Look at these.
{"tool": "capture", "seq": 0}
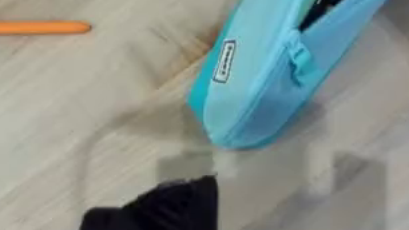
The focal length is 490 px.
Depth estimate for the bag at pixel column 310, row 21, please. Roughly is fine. approx. 0.34 metres
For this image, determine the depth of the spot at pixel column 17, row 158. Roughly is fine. approx. 0.41 metres
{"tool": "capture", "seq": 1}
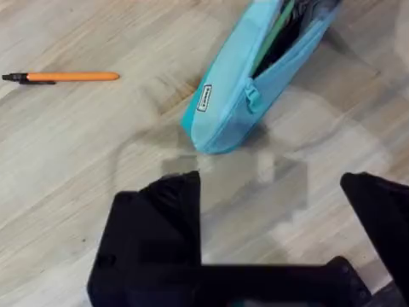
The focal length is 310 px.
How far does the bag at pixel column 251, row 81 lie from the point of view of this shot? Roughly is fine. approx. 0.31 metres
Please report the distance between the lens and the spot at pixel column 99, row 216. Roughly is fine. approx. 0.40 metres
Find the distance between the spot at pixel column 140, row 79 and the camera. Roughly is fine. approx. 0.41 metres
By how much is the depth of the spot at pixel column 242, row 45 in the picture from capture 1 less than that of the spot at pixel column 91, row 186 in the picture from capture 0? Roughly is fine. 0.07 metres
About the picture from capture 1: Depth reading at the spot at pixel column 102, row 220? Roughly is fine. approx. 0.40 metres
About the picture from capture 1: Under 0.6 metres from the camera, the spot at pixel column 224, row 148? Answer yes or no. yes
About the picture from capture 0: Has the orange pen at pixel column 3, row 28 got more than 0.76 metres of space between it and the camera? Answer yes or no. no
